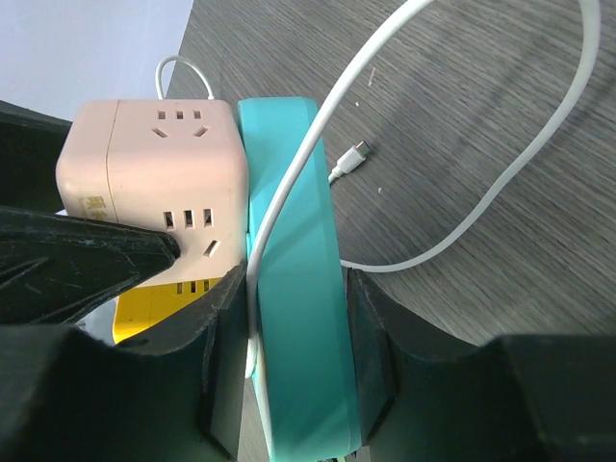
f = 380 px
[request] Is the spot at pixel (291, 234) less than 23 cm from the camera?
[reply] Yes
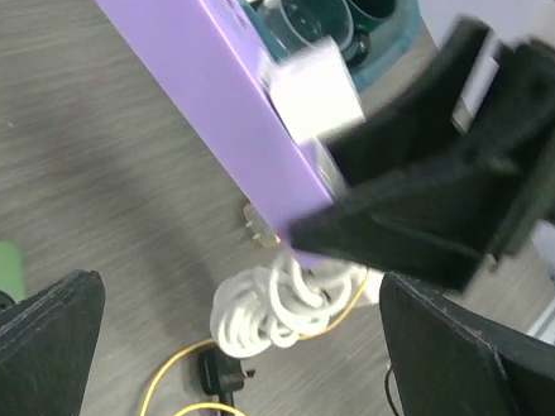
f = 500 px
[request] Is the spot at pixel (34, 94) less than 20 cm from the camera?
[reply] No
